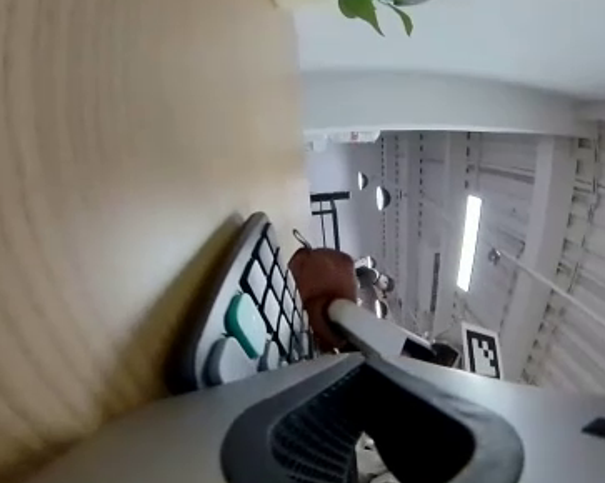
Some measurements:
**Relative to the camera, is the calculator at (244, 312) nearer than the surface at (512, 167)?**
Yes.

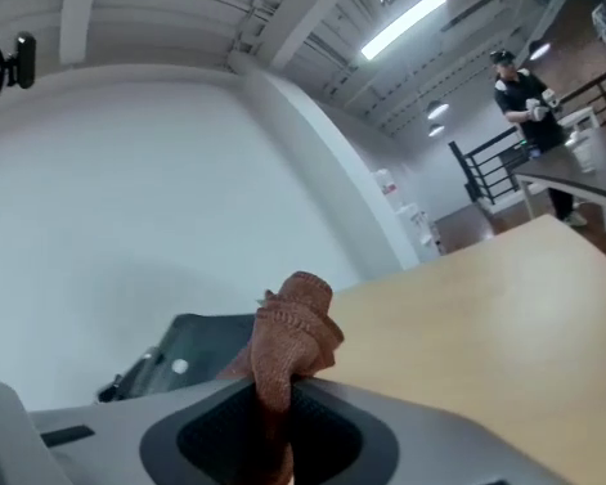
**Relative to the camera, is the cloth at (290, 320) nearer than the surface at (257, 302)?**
Yes.

